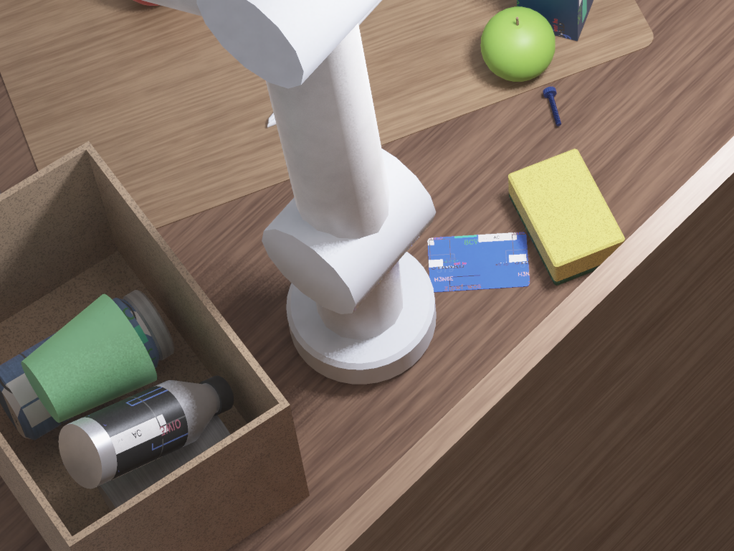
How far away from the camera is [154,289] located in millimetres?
2159

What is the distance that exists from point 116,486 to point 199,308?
160 mm

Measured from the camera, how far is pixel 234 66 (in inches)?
90.71

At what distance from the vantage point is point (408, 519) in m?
1.766

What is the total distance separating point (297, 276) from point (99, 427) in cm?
20.8

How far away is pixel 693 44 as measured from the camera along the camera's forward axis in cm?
228.3

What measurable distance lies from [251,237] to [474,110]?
0.234m

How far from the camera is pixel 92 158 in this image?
206.5 cm

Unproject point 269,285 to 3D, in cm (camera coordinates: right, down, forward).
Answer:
(-8.4, 0.8, 219.1)

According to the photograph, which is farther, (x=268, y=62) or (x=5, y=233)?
(x=5, y=233)

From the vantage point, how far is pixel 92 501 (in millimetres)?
2099

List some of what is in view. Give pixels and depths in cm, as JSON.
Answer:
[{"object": "card", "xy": [478, 262], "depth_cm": 218.7}, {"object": "bolt", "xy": [550, 95], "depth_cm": 225.7}]

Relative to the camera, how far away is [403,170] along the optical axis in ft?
6.564

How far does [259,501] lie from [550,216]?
0.360 metres

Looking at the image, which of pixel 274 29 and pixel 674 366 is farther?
pixel 674 366

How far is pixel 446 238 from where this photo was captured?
86.65 inches

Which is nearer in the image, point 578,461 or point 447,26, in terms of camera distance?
point 578,461

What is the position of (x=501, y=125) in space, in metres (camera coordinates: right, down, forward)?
(0.120, -0.134, 2.254)
